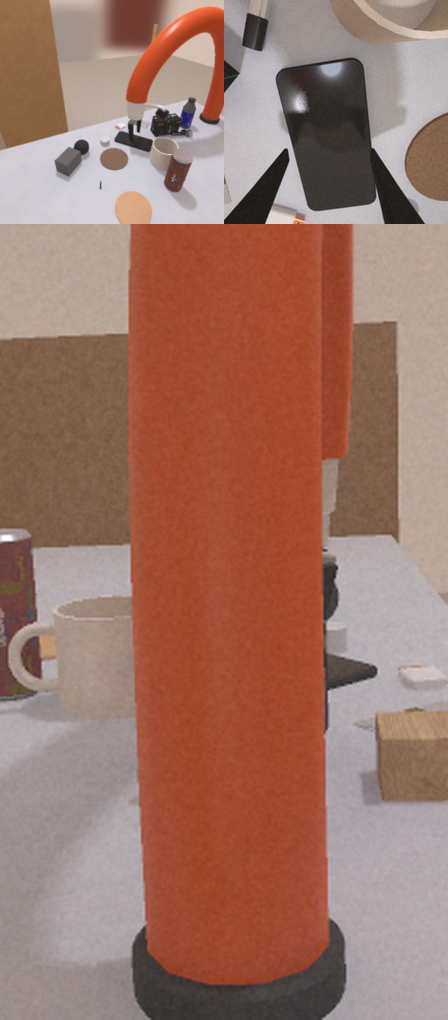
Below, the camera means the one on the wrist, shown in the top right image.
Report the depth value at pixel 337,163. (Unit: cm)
17.6 cm
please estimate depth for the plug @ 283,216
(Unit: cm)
19.5 cm
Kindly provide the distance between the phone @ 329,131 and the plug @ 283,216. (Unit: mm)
111 mm
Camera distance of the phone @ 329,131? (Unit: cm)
16.5 cm
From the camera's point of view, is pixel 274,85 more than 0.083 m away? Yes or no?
Yes
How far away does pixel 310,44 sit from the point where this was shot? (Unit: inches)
5.9 in
